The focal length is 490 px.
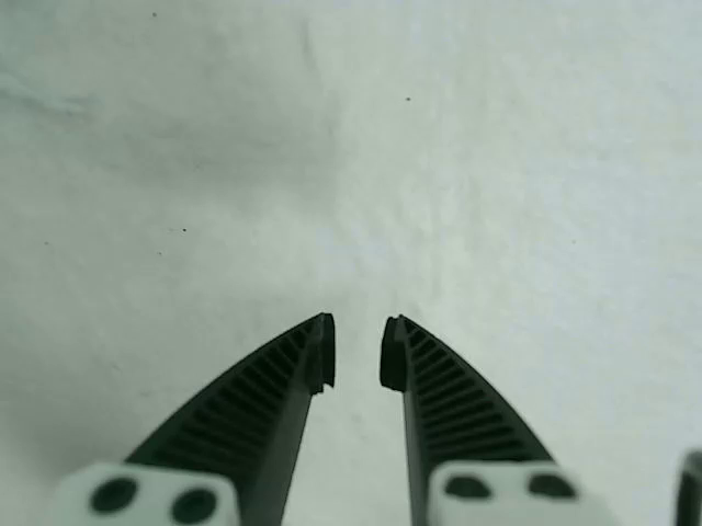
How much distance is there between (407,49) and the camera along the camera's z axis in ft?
0.436

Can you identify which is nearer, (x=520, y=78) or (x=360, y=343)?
(x=520, y=78)

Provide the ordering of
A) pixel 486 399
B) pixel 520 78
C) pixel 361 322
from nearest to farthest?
pixel 486 399, pixel 520 78, pixel 361 322

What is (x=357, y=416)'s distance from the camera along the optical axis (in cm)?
20.9

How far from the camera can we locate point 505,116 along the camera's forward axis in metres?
0.140

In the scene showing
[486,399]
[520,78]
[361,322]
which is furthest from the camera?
[361,322]

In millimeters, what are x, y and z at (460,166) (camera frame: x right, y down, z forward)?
(30, -29, 149)

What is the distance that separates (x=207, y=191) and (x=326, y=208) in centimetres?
3.8

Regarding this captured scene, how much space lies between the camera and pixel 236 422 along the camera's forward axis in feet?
0.295

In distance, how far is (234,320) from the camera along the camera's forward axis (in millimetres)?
186

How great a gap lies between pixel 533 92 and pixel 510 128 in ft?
0.036

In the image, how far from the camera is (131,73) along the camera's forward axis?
14.0 cm

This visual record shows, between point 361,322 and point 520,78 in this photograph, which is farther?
point 361,322

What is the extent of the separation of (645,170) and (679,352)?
0.076 meters

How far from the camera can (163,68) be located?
13.9 cm

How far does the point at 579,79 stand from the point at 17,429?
26.9cm

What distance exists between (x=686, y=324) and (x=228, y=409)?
16.1 cm

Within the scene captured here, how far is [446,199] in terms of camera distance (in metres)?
0.155

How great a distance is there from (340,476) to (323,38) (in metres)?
0.188

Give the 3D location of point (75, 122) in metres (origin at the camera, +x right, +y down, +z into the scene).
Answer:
(-0.086, -0.042, 0.149)

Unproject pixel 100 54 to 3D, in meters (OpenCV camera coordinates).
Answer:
(-0.072, -0.058, 0.138)

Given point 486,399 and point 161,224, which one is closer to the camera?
point 486,399

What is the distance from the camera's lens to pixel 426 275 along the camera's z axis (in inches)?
6.69
